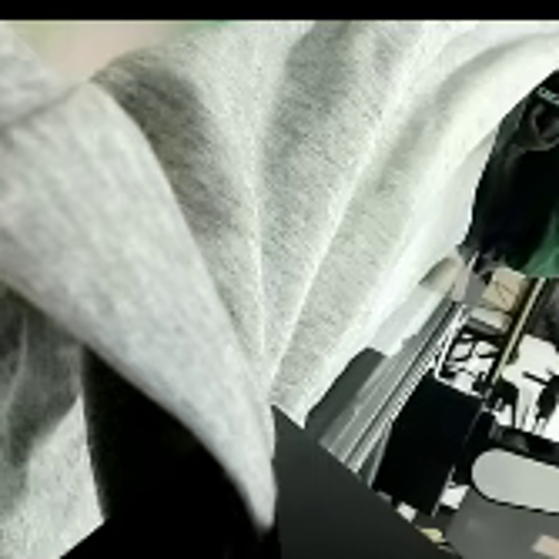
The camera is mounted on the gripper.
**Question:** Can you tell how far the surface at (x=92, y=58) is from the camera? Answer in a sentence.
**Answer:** The depth at the surface at (x=92, y=58) is 0.208 m.

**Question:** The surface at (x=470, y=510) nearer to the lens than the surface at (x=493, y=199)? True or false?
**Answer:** false

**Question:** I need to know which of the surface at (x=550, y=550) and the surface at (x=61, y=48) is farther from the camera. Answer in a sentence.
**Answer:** In terms of distance to the camera, between the surface at (x=550, y=550) and the surface at (x=61, y=48) the larger belongs to the surface at (x=550, y=550).

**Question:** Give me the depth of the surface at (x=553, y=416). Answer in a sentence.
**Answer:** The surface at (x=553, y=416) is at a depth of 3.342 m.

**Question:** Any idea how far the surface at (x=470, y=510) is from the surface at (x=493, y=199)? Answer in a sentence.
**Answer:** In the real scene, the surface at (x=470, y=510) and the surface at (x=493, y=199) are separated by 1.065 m, point to point.

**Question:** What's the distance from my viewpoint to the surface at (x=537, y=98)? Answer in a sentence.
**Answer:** Measured from the camera, the surface at (x=537, y=98) is 0.794 m away.

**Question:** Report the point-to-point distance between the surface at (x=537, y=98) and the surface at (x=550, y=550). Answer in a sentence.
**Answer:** The straight-line distance between the surface at (x=537, y=98) and the surface at (x=550, y=550) is 1.212 m.

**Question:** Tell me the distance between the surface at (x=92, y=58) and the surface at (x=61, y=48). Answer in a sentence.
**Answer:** The distance separating the surface at (x=92, y=58) and the surface at (x=61, y=48) is roughly 0.012 m.

